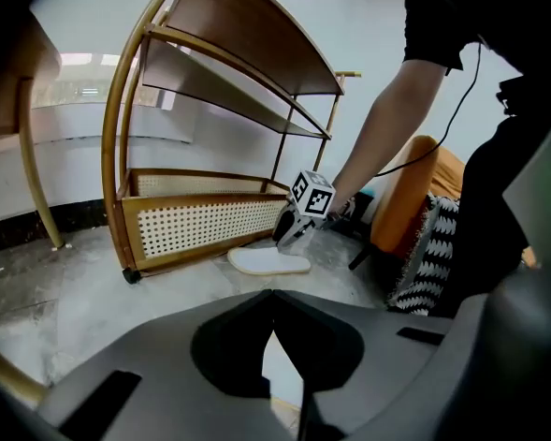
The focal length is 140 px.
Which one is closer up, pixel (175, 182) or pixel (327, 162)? Pixel (175, 182)
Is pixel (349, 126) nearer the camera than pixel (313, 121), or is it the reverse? Pixel (313, 121)
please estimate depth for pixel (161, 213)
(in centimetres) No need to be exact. 21cm
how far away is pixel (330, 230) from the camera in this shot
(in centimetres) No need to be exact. 88cm
